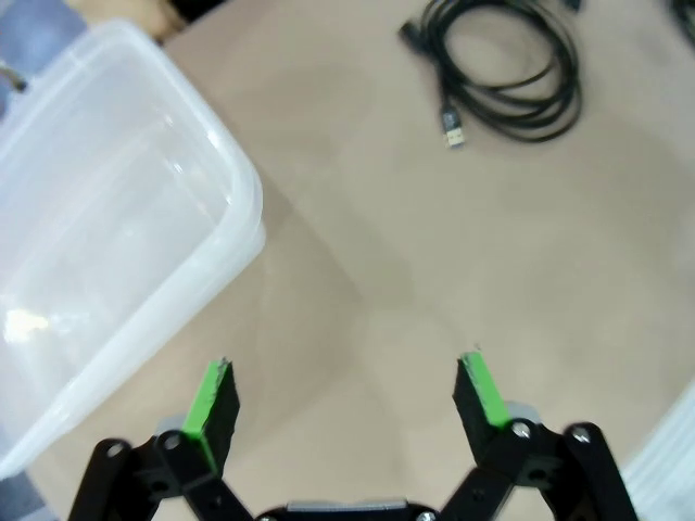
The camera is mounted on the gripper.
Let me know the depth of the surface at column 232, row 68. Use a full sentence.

Measured from the camera, the surface at column 232, row 68 is 322 millimetres away.

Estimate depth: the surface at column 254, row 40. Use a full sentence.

The estimated depth of the surface at column 254, row 40 from the camera is 325 millimetres.

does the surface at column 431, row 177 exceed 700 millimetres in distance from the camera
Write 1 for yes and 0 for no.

0

